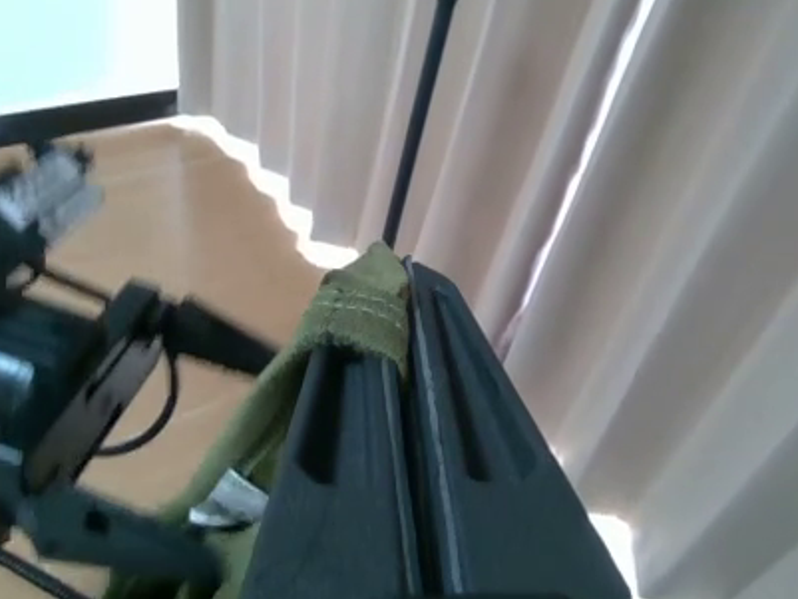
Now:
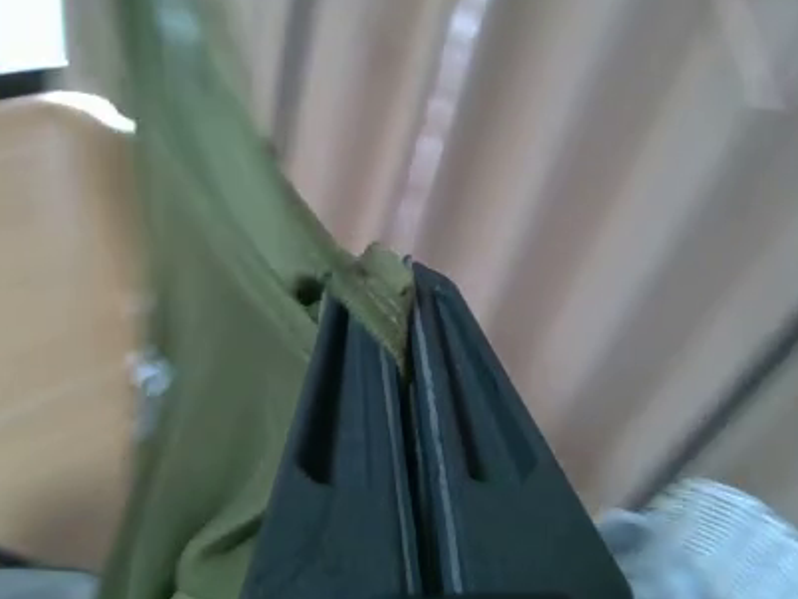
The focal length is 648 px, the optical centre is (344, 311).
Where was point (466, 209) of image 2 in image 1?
[619, 256]
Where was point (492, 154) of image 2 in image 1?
[656, 194]
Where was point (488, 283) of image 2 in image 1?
[640, 340]
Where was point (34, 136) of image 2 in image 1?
[158, 158]
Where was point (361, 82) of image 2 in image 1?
[501, 110]
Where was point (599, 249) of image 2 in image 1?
[791, 313]
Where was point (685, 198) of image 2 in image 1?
out of view
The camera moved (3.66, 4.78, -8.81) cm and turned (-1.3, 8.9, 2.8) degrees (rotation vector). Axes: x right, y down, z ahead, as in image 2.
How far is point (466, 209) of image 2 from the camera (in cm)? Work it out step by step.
Match in image 1: (619, 256)
Lens distortion: small
Without the rotation = (619, 256) rotated by (1.3, -8.9, -2.8) degrees = (504, 234)
Parallax in x = 504 − 466 = 38 px
Pixels from centre = 504 − 344 = 160 px
Depth = (focal length × move right − pixels from centre × move ahead) / parallax = (648 × 3.66 − 160 × (-8.81)) / 38 = (2371.68 − (-1409.6)) / 38 = 3781.28 / 38 = 99.5 cm
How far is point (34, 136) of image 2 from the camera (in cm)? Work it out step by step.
Match in image 1: (158, 158)
Lens distortion: small
Without the rotation = (158, 158) rotated by (1.3, -8.9, -2.8) degrees = (33, 145)
Parallax in y = 145 − 136 = 9 px, too small to triangulate
Depth ≈ 172.0 cm
